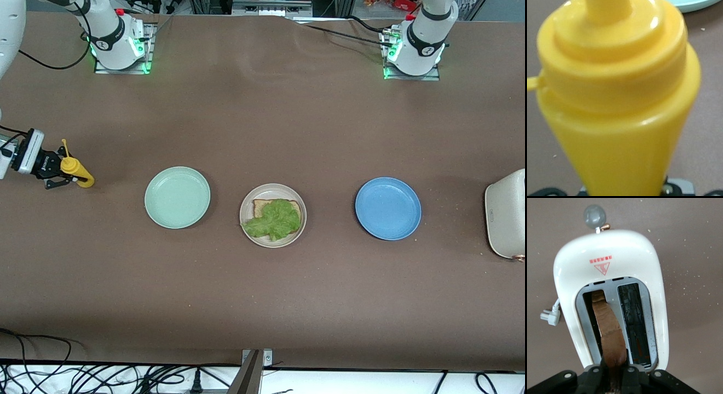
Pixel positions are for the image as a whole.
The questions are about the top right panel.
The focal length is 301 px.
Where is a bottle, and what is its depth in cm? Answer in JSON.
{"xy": [618, 104], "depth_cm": 6.8}
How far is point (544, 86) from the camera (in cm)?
7.4
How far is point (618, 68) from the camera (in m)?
0.066
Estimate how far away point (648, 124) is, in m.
0.070
